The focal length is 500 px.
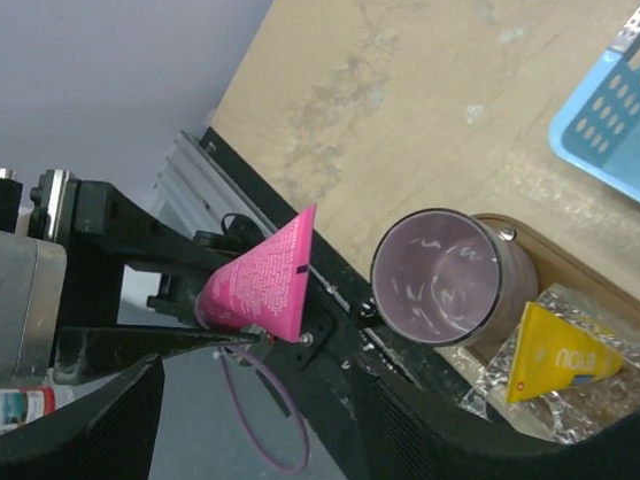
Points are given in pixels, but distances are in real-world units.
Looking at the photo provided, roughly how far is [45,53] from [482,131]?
19.07 inches

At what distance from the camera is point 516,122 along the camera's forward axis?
425mm

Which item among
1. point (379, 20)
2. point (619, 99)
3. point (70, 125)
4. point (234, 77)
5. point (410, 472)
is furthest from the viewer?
point (234, 77)

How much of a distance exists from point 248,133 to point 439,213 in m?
0.370

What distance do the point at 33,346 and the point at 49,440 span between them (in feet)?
0.223

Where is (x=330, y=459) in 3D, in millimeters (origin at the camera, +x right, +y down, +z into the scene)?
(9, 211, 484)

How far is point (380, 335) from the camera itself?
1.580ft

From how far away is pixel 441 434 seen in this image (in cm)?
7.9

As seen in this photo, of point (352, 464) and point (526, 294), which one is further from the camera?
point (352, 464)

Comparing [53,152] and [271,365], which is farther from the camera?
[53,152]

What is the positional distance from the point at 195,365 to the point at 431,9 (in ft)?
1.598

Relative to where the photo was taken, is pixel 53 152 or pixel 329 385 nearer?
pixel 329 385

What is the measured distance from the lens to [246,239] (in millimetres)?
597

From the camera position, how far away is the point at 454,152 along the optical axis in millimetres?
456

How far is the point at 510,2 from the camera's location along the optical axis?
1.450 feet

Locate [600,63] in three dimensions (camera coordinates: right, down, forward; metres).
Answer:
(0.165, -0.105, 0.313)

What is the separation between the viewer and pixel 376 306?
13.74 inches

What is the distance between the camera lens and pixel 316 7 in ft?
1.937

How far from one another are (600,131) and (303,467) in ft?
1.273

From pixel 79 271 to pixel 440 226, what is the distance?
0.247m

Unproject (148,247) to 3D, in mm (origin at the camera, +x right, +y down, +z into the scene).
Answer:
(-76, 3, 213)

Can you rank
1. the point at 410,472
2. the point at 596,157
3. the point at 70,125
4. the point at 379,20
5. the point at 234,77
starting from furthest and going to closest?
1. the point at 234,77
2. the point at 70,125
3. the point at 379,20
4. the point at 596,157
5. the point at 410,472

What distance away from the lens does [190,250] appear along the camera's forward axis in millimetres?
237
